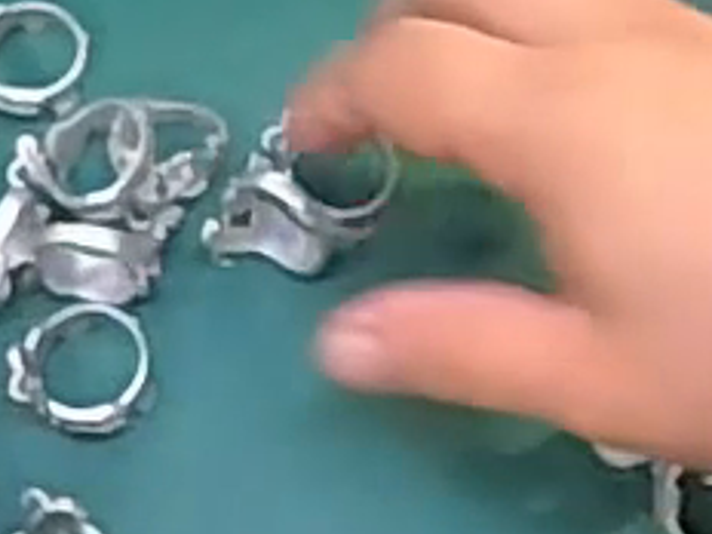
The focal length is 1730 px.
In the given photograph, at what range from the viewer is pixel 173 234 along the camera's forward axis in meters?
0.358

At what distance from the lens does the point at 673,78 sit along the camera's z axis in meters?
0.276

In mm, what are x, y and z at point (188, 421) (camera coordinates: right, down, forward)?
(-33, 31, 344)

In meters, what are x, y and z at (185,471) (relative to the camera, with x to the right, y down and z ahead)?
(-0.033, 0.040, 0.340)

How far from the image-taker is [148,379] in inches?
13.55

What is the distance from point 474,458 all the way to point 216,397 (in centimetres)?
5.2

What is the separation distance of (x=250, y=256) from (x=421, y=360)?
68mm

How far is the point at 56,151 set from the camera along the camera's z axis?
36.0 cm

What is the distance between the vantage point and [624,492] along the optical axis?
1.114 ft

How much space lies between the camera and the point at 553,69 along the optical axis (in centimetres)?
28.3

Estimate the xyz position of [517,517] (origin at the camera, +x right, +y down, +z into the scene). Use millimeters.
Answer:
(31, 48, 338)

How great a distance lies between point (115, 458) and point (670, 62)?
135 mm

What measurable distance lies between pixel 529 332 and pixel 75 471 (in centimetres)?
10.2

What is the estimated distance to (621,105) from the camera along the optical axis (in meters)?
0.274

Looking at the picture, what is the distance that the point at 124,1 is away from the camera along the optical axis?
1.269 ft

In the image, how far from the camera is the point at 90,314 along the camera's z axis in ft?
1.137
